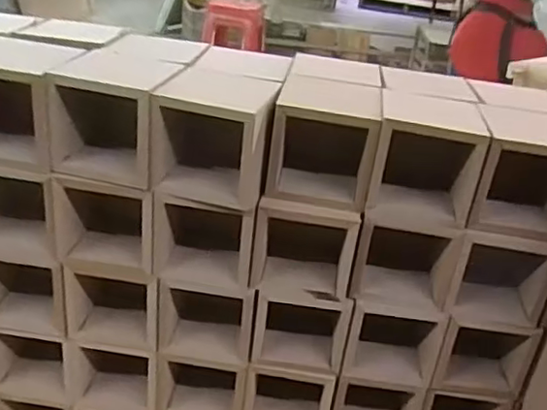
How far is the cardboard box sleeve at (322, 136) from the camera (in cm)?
38.4
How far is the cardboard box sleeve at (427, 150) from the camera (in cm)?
38.3
